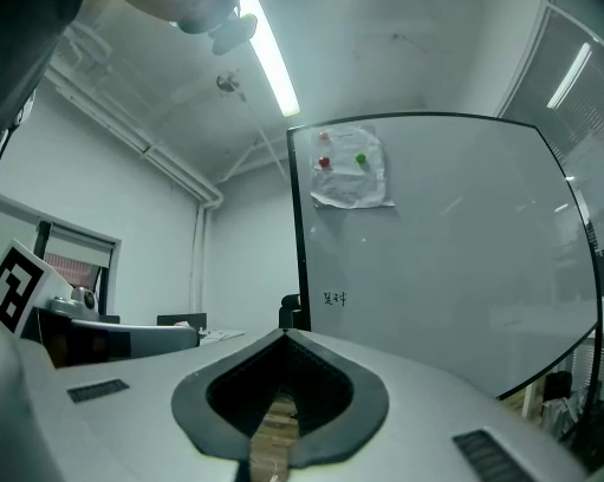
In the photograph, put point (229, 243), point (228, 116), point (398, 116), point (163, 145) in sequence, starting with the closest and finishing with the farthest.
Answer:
point (398, 116) < point (163, 145) < point (228, 116) < point (229, 243)

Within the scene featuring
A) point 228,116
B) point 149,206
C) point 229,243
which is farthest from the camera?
point 229,243

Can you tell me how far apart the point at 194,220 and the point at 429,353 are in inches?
124.29

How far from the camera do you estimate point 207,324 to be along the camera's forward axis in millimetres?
2387

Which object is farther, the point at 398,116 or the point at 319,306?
the point at 398,116

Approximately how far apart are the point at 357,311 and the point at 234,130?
9.316ft

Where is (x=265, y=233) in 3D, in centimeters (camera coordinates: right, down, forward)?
(-53.7, -11.5, 260.1)

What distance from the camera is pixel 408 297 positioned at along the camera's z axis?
0.361m

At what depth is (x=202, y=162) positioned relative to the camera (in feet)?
8.811

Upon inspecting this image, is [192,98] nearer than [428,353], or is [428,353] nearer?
[428,353]

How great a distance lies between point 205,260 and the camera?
2.661 m

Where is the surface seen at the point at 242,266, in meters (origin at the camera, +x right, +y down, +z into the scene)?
(-0.865, 0.373, 2.531)

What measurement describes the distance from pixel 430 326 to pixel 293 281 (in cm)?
205.0

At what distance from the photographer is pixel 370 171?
0.456m

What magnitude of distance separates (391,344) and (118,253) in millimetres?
2374

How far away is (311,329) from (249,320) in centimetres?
224.2

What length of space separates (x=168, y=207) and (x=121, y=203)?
71.9cm

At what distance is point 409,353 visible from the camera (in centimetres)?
32.6

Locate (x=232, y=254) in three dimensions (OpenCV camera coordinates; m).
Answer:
(-1.067, 0.207, 2.624)

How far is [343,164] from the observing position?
1.566 ft

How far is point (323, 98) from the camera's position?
2060 mm

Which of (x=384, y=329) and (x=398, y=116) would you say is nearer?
(x=384, y=329)

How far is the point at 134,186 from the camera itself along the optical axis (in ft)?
5.249
